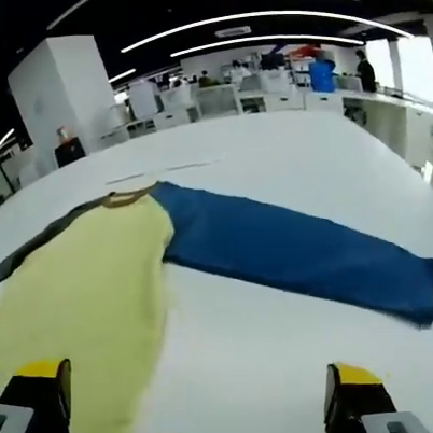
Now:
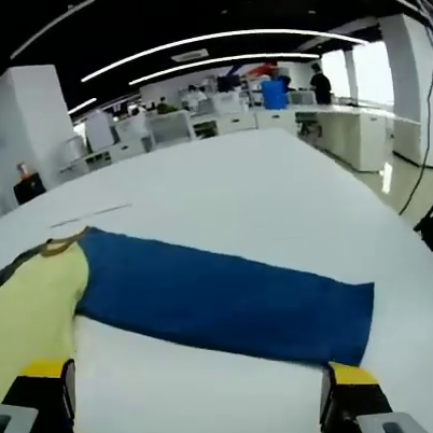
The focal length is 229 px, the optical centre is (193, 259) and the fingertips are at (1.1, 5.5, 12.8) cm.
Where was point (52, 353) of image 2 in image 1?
[136, 302]
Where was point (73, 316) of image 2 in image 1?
[162, 262]
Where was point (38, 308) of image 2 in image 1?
[112, 256]
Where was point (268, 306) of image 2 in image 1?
[361, 265]
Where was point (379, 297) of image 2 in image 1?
out of view
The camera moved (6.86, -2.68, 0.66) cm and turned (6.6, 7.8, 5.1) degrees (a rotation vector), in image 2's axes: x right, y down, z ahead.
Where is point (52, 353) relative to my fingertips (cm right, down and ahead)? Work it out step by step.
Same point in image 1: (136, 302)
Lens distortion: too large to triangulate
Depth ≈ 19.9 cm
Right of the camera ≈ -15.3 cm
Down from the camera ≈ 10.3 cm
Offset = (right, down, depth) − fingertips = (-15.3, 10.3, 19.9) − (1.1, 5.5, 12.8) = (-16.4, 4.8, 7.1) cm
Would closing now pinch that exact spot? no
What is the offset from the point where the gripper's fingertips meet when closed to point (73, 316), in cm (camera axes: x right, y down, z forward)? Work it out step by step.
Same point in image 1: (162, 262)
Lens distortion: too large to triangulate
Depth ≈ 23.6 cm
Right of the camera ≈ -13.9 cm
Down from the camera ≈ 6.7 cm
Offset = (right, down, depth) − fingertips = (-13.9, 6.7, 23.6) − (1.1, 5.5, 12.8) = (-15.0, 1.2, 10.8) cm
Would closing now pinch that exact spot? no
